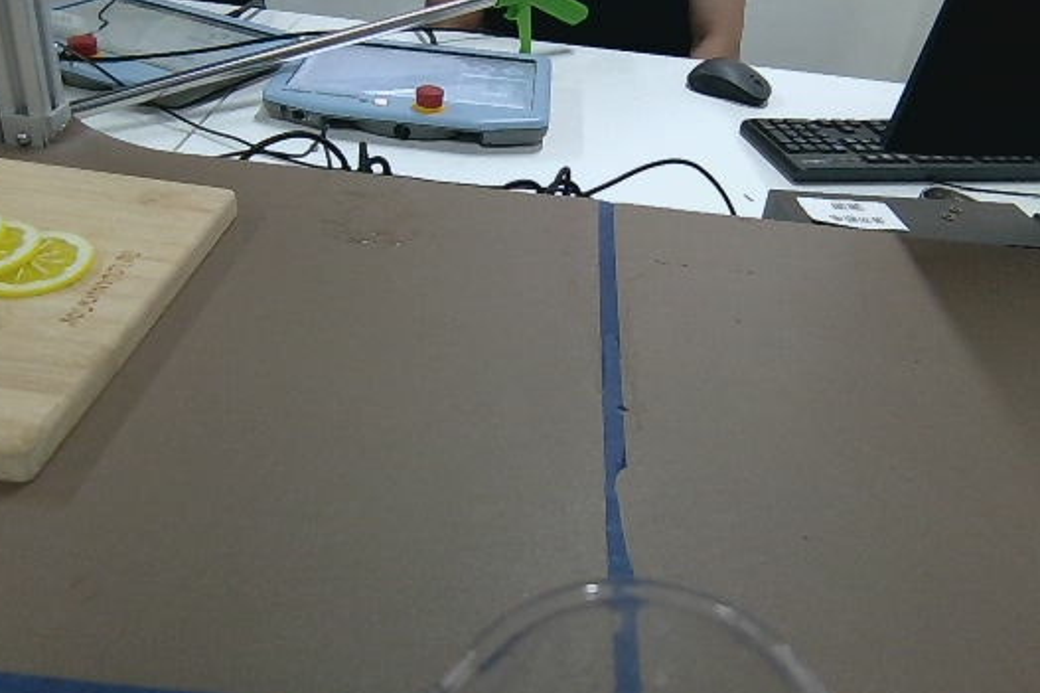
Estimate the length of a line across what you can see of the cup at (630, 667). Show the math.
True size ≈ 12.7 cm
Edge pixels: (452, 667), (806, 667)
Size in pixels = 806 − 452 = 354 px
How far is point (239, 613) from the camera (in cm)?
32.6
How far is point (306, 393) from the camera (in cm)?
43.1
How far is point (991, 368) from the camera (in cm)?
51.4
